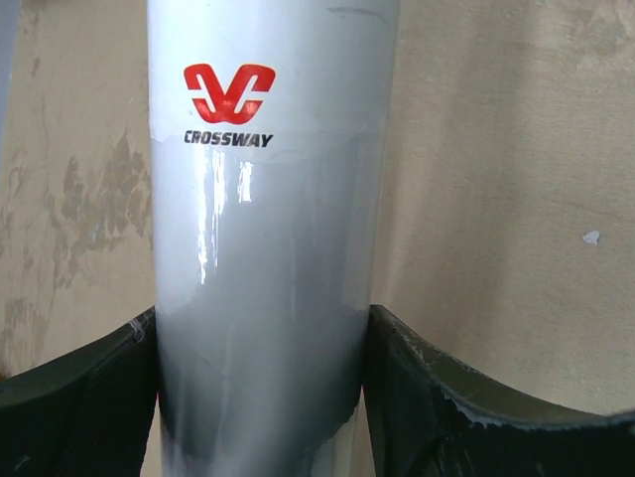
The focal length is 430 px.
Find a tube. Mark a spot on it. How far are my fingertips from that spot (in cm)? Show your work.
Where the fingertips would meet: pixel (273, 314), depth ≈ 14.8 cm
Tube: pixel (270, 69), depth ≈ 8.7 cm
Forward = object depth − fingertip depth = 8.7 − 14.8 = -6.1 cm
Right of the fingertips ≈ 0.3 cm
Down from the fingertips ≈ -6.0 cm
Straight-line distance = √(forward² + right² + down²) = √((-6.1)² + 0.3² + (-6.0)²) = 8.6 cm
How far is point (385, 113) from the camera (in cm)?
10.6
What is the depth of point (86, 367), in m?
0.089
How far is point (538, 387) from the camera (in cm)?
17.5
